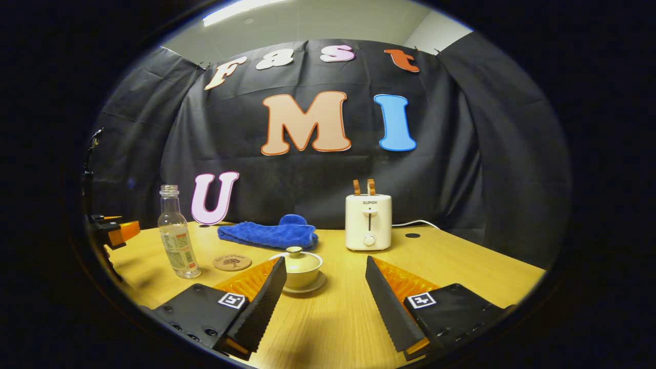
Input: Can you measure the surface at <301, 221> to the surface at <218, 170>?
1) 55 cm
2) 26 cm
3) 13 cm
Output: 1
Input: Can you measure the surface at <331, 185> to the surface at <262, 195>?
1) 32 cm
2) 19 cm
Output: 1
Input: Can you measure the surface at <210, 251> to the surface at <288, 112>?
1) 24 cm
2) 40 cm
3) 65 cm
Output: 3
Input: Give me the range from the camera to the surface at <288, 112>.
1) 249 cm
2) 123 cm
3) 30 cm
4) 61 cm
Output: 4
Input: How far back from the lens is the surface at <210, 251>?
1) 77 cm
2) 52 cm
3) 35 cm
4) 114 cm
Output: 3
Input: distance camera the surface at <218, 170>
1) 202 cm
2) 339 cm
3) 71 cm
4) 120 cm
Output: 3
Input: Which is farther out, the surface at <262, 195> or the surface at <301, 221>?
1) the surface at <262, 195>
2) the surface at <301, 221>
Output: 1
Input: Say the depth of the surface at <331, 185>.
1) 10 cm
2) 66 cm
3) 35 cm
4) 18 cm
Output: 2
